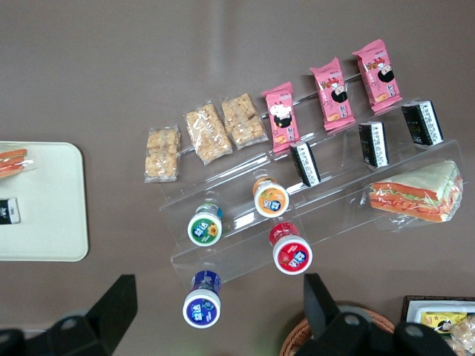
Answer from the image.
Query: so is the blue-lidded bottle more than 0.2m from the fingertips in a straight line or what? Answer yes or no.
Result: Yes
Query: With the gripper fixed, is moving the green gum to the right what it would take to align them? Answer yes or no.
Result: Yes
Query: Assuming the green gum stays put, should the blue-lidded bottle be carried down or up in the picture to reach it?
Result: Up
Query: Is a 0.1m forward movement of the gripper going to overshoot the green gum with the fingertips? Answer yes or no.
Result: No
